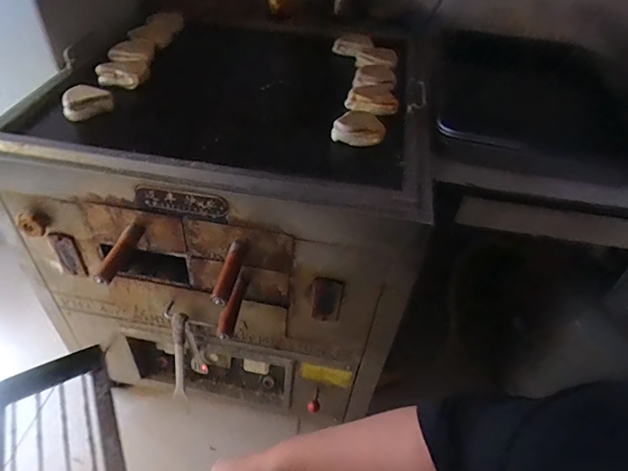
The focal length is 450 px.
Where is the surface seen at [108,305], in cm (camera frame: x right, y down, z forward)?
(-49.7, 16.8, 105.0)

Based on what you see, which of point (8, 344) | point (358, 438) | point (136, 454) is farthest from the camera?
point (8, 344)

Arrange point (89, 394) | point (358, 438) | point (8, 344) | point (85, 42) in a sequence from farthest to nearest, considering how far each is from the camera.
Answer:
1. point (8, 344)
2. point (85, 42)
3. point (89, 394)
4. point (358, 438)

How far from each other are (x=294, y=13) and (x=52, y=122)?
717 mm

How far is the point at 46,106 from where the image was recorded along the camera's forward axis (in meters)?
0.940

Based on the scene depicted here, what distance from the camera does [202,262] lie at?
2.865ft

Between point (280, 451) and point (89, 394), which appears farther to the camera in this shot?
point (89, 394)

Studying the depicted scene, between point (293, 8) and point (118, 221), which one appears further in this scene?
point (293, 8)

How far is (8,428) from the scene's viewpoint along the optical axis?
1.982 ft

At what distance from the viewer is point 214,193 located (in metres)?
0.758

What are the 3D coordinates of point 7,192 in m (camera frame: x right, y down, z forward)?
(-0.589, -0.083, 0.824)

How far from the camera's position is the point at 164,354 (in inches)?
46.73

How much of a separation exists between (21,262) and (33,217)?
0.215m

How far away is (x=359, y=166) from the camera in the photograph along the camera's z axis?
3.181ft

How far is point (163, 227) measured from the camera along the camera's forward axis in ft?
2.720

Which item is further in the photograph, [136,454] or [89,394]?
[136,454]

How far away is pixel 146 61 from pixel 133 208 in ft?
1.559

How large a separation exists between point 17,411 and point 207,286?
38.5 cm

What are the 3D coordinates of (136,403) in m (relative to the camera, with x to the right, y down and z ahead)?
(-0.553, 0.521, 1.355)

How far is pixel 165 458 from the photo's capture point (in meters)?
1.371

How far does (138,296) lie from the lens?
0.994 metres

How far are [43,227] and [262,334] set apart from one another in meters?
0.502

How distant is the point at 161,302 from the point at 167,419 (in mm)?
586
